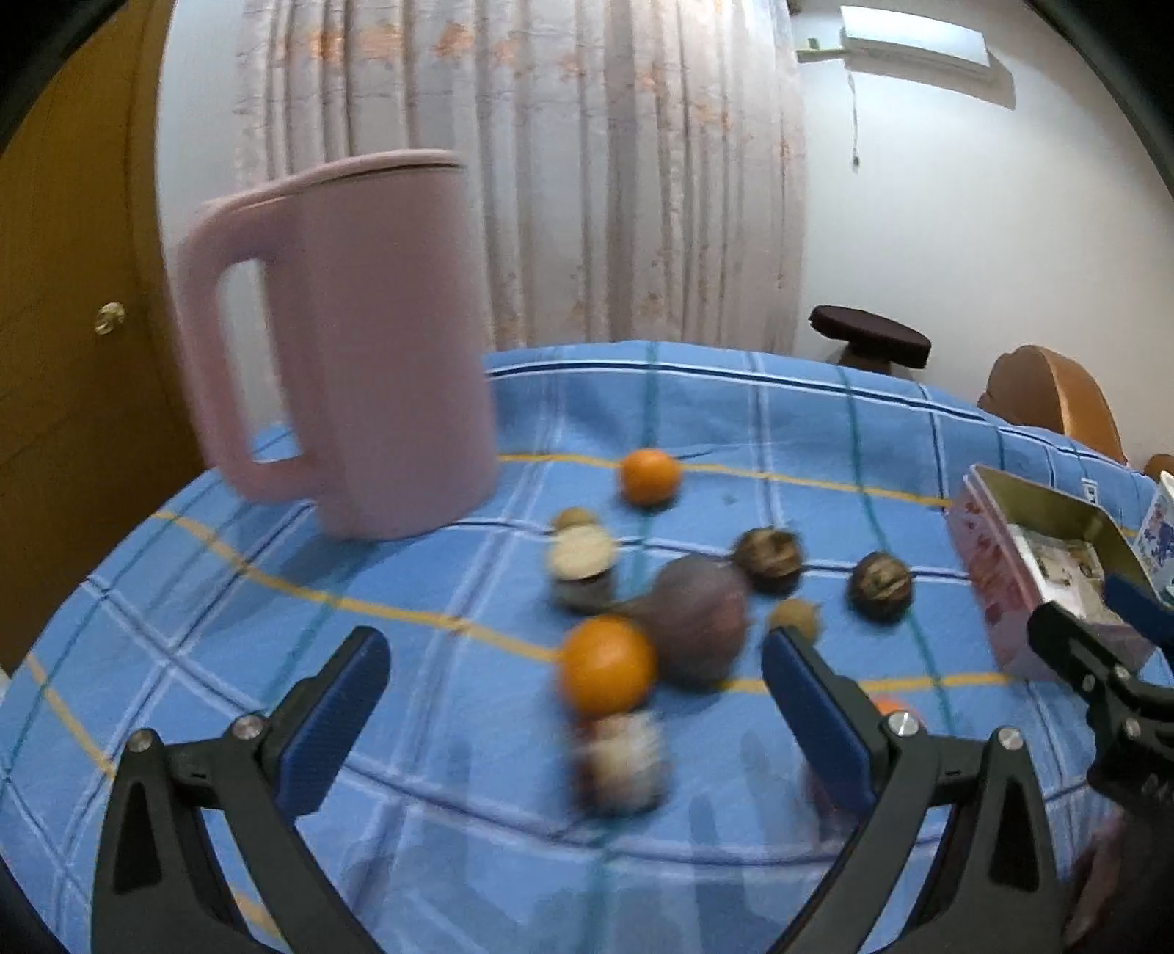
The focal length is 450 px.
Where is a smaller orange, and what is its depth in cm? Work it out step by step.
Position in the image: (650, 475)
Edge pixels: (618, 483), (681, 474)
Size in pixels = √((681 - 618)² + (483 - 474)²) = 64 px
Physical size ≈ 4.0 cm
Depth = focal length · physical size / size in pixels = 450 · 4.0 / 64 = 28.1 cm
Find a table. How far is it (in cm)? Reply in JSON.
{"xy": [219, 646], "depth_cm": 17.4}
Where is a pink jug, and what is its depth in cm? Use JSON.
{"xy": [352, 344], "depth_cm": 19.0}
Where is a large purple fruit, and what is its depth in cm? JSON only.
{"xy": [700, 616], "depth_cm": 15.2}
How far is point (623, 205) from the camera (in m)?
1.06
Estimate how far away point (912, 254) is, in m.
1.55
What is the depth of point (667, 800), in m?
0.13
